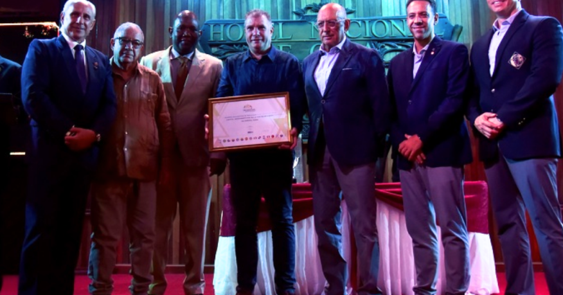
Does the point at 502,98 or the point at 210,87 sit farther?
the point at 210,87

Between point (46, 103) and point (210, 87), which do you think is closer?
point (46, 103)

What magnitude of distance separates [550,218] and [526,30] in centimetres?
86

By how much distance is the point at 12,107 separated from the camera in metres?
2.86

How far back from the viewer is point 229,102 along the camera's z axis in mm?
2856

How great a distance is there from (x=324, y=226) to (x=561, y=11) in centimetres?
331

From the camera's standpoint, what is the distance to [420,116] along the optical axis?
2568 mm

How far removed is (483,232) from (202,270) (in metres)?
1.78

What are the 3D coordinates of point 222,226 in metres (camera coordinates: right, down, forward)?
(-0.39, 0.52, 3.50)

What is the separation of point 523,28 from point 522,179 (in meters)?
0.71

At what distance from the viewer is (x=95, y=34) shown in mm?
4884

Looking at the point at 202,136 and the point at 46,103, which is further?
the point at 202,136

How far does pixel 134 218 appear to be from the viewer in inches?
113

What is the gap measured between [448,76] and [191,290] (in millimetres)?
1809

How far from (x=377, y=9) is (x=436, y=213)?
9.50ft

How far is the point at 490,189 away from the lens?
2.53 m

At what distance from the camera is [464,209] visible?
8.20 ft

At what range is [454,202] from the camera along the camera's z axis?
2.45 metres

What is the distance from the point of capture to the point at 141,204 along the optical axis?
2870 mm

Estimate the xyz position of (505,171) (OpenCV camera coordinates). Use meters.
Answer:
(1.04, 0.11, 2.43)

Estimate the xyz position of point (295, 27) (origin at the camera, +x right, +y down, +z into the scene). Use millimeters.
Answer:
(128, -1108, 4878)
